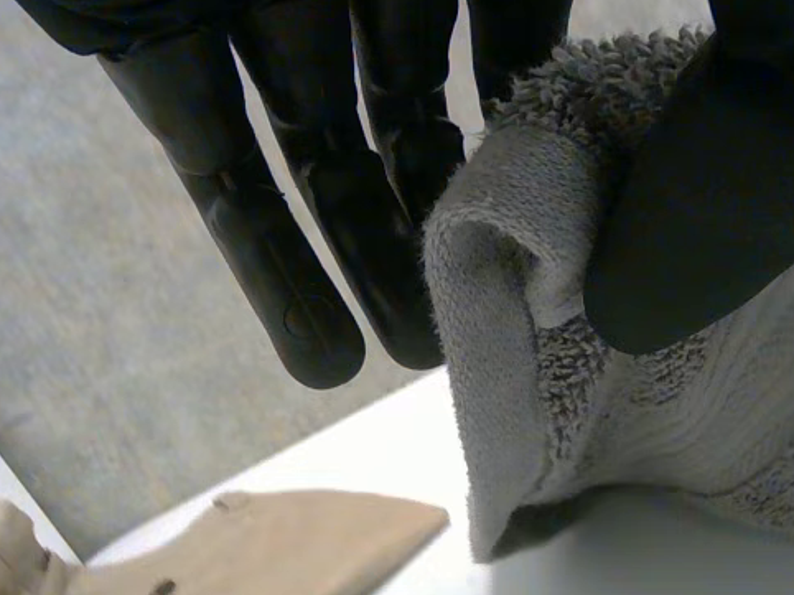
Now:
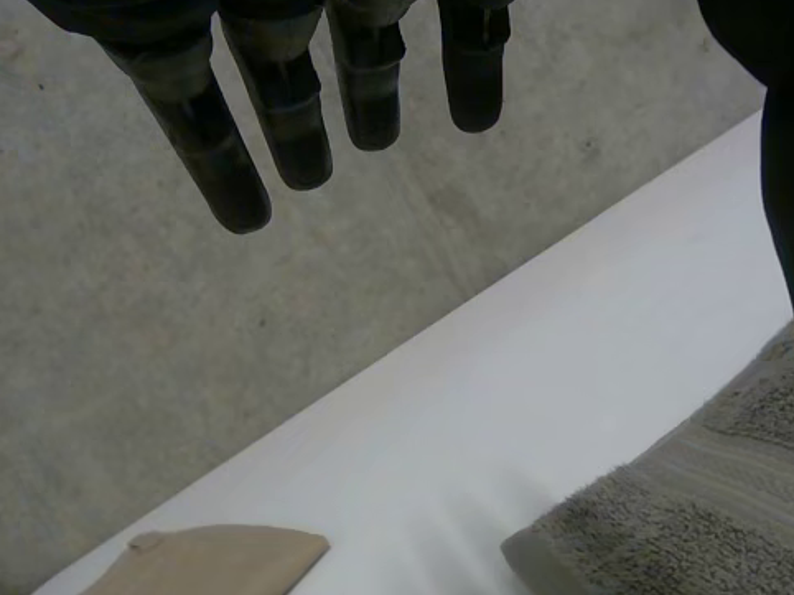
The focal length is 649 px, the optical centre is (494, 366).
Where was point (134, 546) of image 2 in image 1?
[219, 503]
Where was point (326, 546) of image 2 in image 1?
[445, 520]
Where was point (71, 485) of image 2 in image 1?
[162, 436]
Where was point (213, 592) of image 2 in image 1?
[309, 558]
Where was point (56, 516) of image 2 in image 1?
[143, 467]
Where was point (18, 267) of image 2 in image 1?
[140, 201]
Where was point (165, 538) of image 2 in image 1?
[254, 498]
